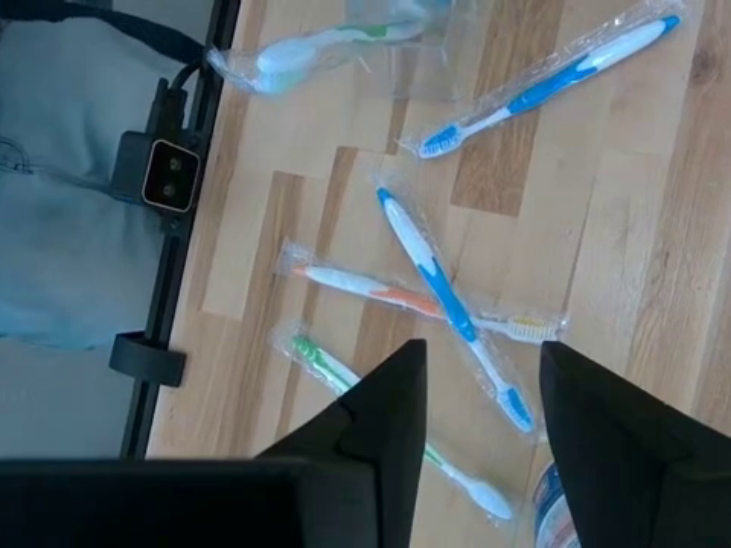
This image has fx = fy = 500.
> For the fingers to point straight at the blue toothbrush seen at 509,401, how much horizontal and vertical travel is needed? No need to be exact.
right by 0.04 m and down by 0.13 m
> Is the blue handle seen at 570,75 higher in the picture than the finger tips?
yes
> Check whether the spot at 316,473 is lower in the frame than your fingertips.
yes
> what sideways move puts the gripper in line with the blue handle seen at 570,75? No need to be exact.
right by 0.07 m
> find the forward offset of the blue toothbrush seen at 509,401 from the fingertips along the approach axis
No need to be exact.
approx. 0.18 m
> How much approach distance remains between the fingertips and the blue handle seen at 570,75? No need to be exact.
approx. 0.25 m
